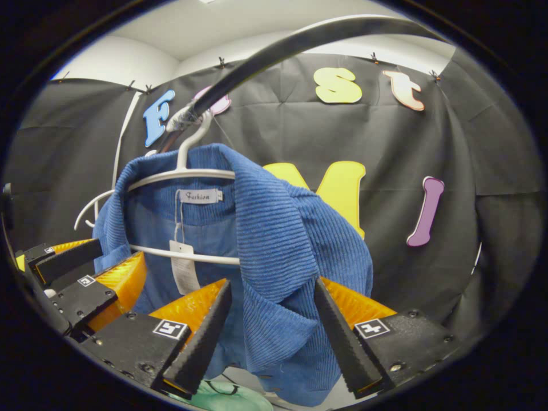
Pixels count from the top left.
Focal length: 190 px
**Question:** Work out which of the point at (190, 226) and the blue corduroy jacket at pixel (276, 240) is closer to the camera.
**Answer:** The closer one is the blue corduroy jacket at pixel (276, 240).

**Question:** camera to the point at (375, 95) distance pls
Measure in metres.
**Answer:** I'd say 0.570 metres.

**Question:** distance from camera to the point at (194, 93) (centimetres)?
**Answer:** Its depth is about 70.3 centimetres.

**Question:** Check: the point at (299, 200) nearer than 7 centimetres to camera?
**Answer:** No.

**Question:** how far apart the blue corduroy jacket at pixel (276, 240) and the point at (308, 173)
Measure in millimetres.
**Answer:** Approximately 491 millimetres.

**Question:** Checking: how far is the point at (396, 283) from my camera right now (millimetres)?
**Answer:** Its depth is about 563 millimetres.

